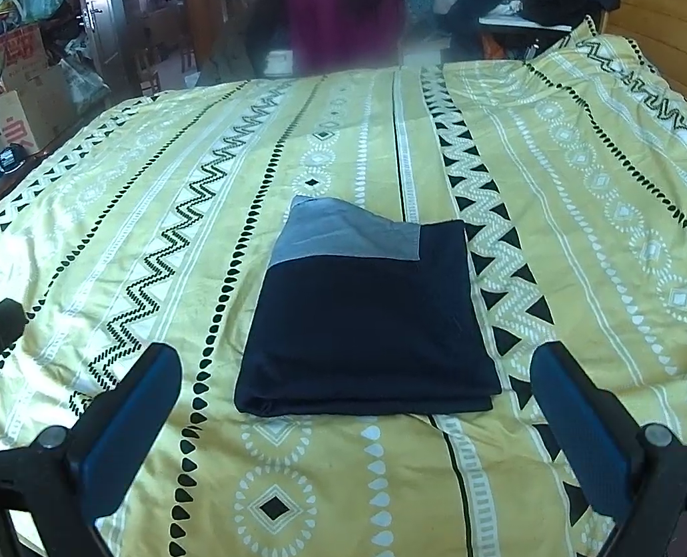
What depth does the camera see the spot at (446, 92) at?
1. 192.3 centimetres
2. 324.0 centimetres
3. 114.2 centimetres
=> 3.
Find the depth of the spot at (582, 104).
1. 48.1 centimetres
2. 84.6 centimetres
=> 2.
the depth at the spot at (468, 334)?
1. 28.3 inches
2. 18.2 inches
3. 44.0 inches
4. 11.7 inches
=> 2.
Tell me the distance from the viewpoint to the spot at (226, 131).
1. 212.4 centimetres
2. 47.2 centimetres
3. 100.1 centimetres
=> 3.
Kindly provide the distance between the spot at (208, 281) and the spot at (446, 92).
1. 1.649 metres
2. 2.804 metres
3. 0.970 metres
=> 3.
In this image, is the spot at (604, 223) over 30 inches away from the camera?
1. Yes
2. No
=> 2.
